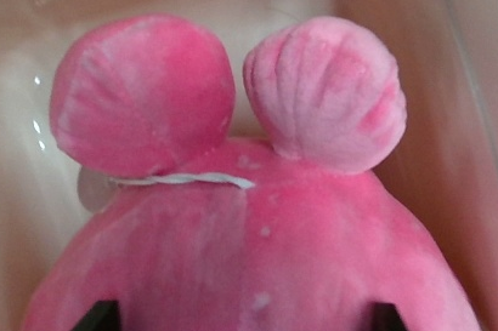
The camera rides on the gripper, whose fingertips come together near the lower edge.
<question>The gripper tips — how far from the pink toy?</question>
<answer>I estimate 2.2 cm.</answer>
